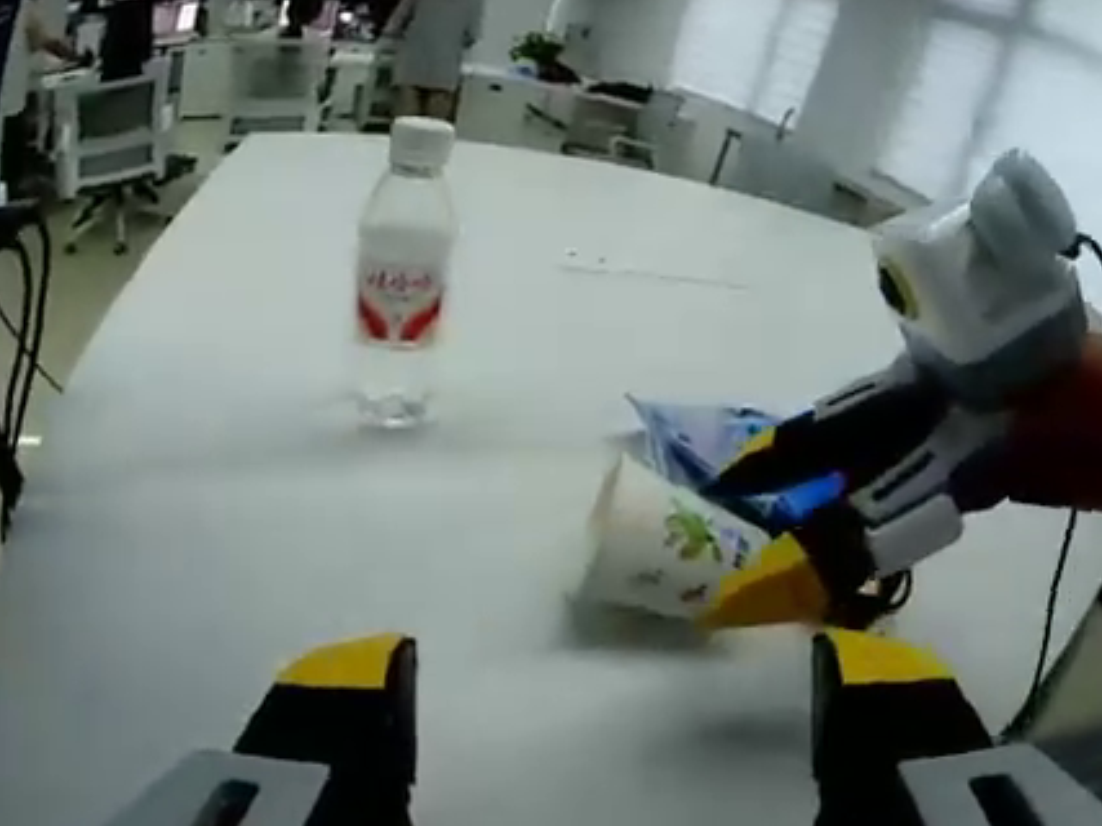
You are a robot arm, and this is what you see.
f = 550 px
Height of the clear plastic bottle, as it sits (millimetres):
177
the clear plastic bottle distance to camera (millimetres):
249
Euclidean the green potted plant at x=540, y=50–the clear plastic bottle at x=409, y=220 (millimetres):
3673
